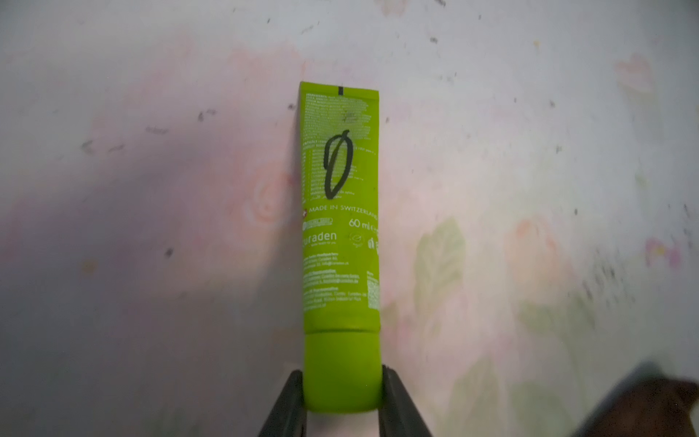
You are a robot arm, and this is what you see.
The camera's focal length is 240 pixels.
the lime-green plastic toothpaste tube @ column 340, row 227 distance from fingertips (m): 0.05
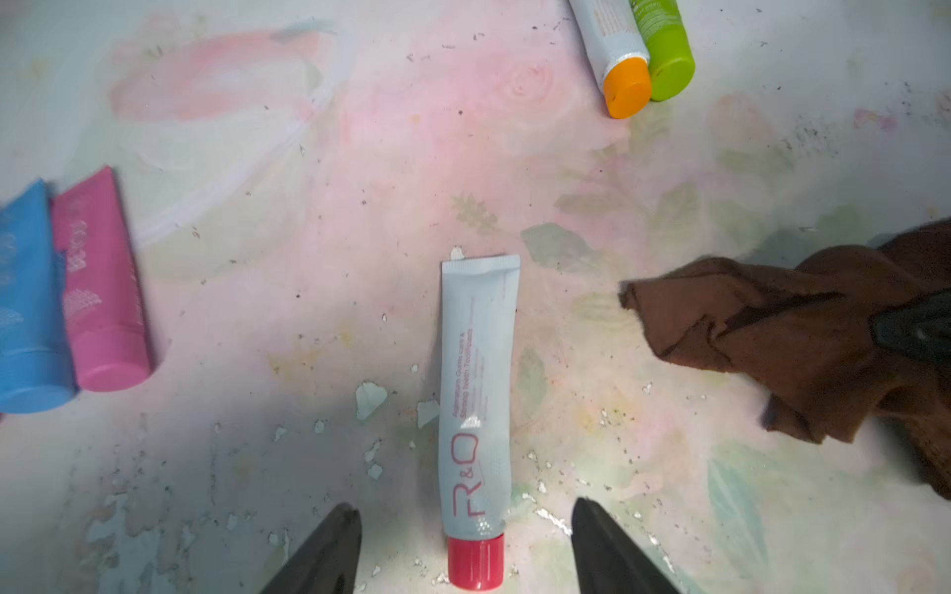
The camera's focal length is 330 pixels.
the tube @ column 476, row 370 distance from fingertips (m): 0.10
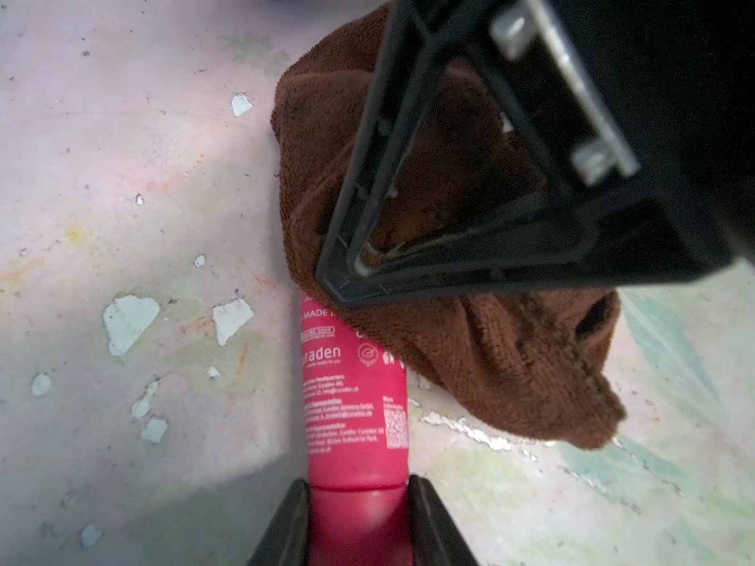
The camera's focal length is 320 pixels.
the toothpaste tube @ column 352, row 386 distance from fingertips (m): 0.03
